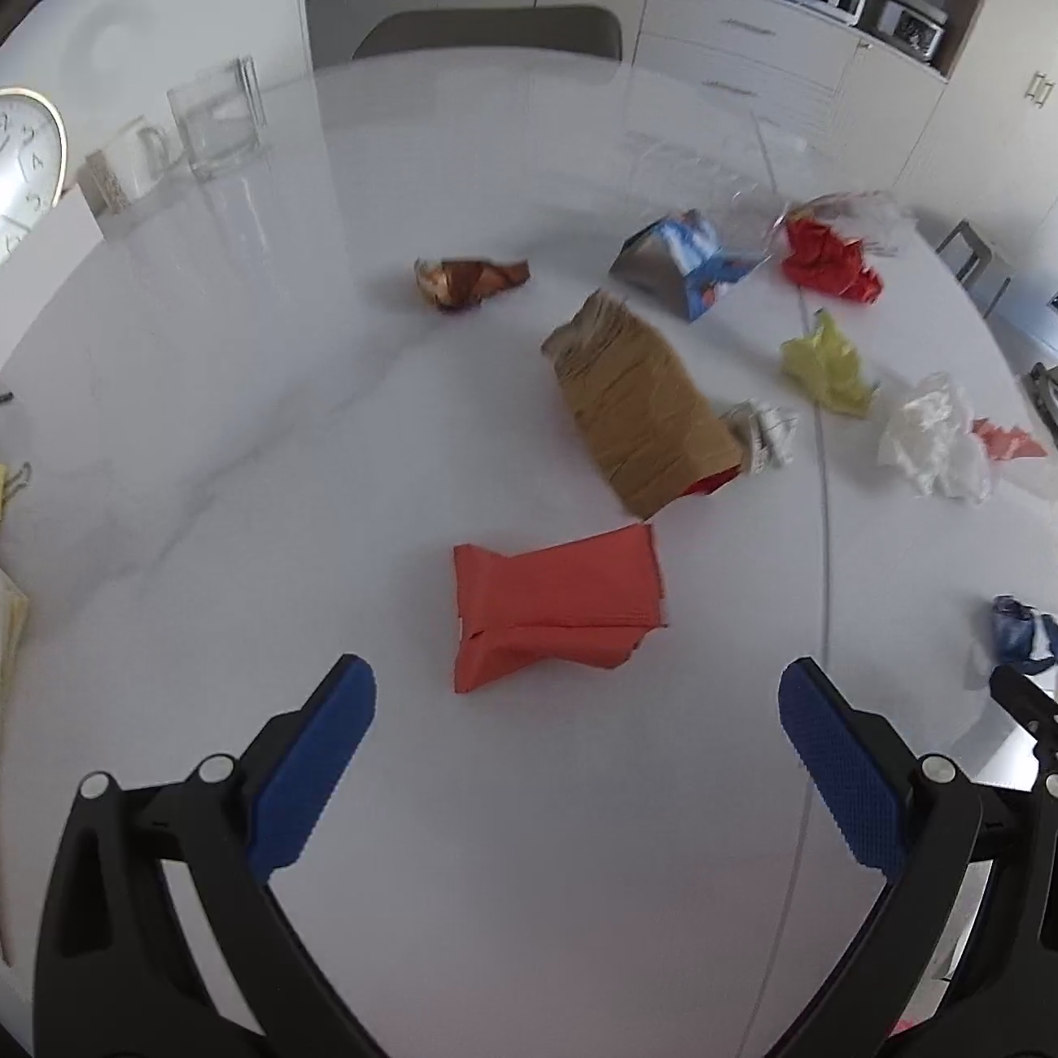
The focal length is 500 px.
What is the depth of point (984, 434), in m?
0.245
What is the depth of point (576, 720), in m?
0.173
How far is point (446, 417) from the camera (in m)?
0.217
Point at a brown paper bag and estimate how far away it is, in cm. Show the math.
Pixel: (655, 435)
Endpoints: (584, 438), (684, 371)
Size in the image = sqrt((684 - 584)^2 + (438 - 371)^2) = 120 px
Physical size ≈ 4.7 cm
Depth = focal length * physical size / size in the image = 500 * 4.7 / 120 = 19.6 cm
